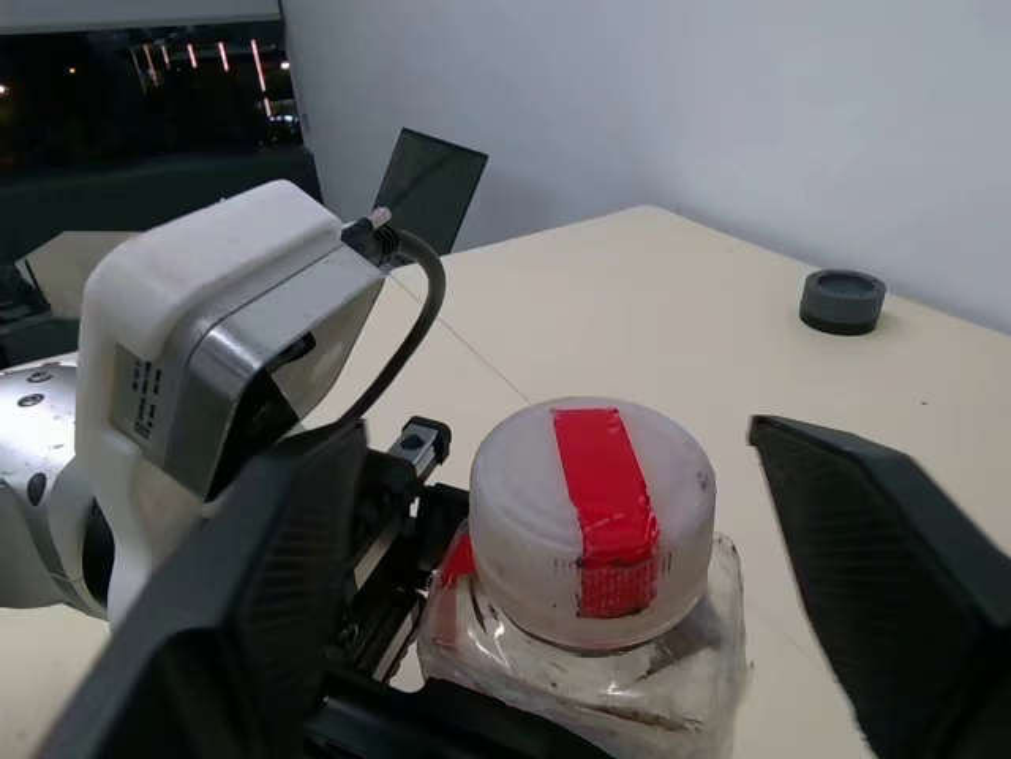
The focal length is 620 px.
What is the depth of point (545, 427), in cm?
8.9
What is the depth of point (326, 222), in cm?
10.7
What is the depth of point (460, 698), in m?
0.099
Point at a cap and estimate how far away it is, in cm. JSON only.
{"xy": [590, 514], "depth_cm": 7.5}
